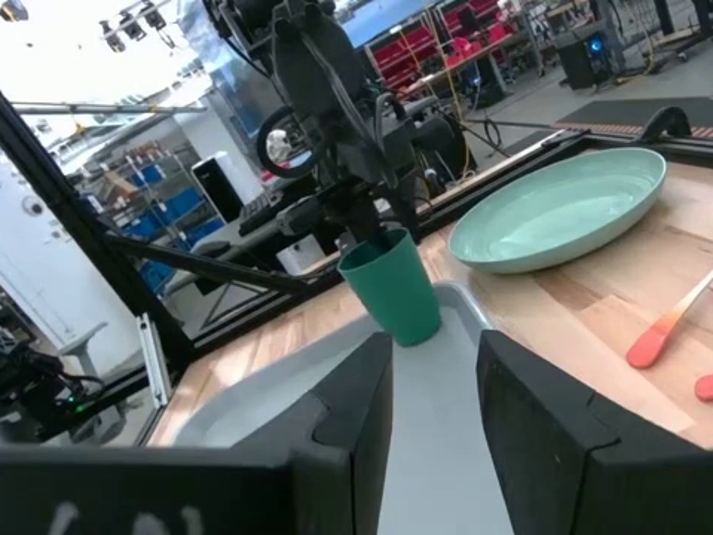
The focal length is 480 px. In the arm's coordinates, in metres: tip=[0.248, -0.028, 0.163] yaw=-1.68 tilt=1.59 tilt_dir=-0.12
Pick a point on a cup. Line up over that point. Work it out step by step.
Cup: at (386, 277)
Where the gripper would land: below the image
Error right in the image ≈ -0.062 m
Error up in the image ≈ 0.331 m
Image right, in the arm's axes = (cos(yaw), sin(yaw)) = (cos(-1.68), sin(-1.68)) = (-0.109, -0.994)
Image up, in the arm's axes = (-sin(yaw), cos(yaw)) = (0.994, -0.109)
Move = error right × image right + error up × image up = -0.062 × (-0.109, -0.994) + 0.331 × (0.994, -0.109) = (0.336, 0.026) m
New position = tip + move = (0.248, -0.028) + (0.336, 0.026) = (0.584, -0.002) m
Length of the move = √(0.336² + 0.026²) = 0.337 m
Lined up to begin with (within 0.02 m)? 0.337 ≥ 0.02, so no
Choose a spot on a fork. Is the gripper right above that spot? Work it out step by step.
Fork: at (643, 354)
Where the gripper would land: below the image
Error right in the image ≈ 0.092 m
Error up in the image ≈ 0.193 m
Image right, in the arm's axes = (cos(yaw), sin(yaw)) = (cos(-1.68), sin(-1.68)) = (-0.109, -0.994)
Image up, in the arm's axes = (-sin(yaw), cos(yaw)) = (0.994, -0.109)
Move = error right × image right + error up × image up = 0.092 × (-0.109, -0.994) + 0.193 × (0.994, -0.109) = (0.182, -0.112) m
New position = tip + move = (0.248, -0.028) + (0.182, -0.112) = (0.430, -0.140) m
Length of the move = √(0.182² + (-0.112)²) = 0.214 m
Lined up (within 0.02 m)? 0.214 ≥ 0.02, so no
